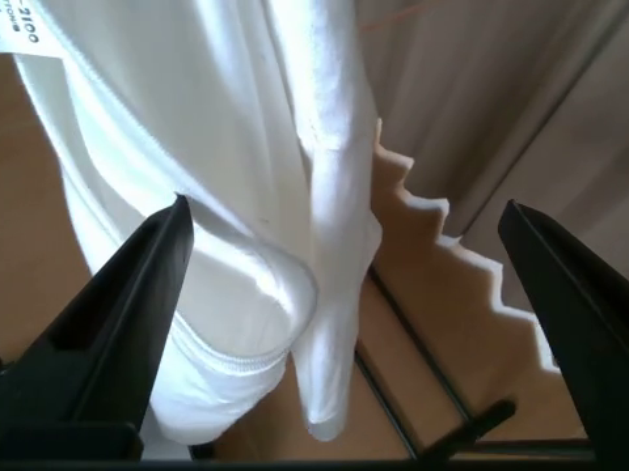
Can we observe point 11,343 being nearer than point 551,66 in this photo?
No

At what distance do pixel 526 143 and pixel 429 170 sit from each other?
0.396 m

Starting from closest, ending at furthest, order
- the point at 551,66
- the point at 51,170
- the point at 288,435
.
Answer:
1. the point at 551,66
2. the point at 288,435
3. the point at 51,170

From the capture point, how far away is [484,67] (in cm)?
89.2

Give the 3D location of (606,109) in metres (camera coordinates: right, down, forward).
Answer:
(0.496, -0.215, 0.716)

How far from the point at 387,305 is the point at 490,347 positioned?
293mm

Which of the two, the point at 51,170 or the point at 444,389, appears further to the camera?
the point at 51,170

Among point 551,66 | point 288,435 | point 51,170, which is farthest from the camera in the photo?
point 51,170

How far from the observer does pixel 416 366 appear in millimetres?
1108

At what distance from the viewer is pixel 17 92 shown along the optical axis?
1491mm

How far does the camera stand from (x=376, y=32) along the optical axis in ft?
3.874

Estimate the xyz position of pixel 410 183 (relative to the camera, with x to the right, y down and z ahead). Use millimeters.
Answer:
(302, -164, 1342)

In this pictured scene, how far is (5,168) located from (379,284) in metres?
1.239

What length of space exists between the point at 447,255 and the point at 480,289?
5.17 inches

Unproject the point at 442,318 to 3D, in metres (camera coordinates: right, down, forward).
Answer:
(0.349, 0.228, 1.165)

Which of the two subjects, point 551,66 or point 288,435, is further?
point 288,435

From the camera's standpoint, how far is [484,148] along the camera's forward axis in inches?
40.35

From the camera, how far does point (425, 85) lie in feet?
3.504

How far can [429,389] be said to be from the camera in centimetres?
108.3

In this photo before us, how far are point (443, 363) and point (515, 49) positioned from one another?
75.8cm

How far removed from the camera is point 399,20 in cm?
108.8

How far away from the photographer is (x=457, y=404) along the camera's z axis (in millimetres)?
1061

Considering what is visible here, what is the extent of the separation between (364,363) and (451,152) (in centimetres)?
60.4
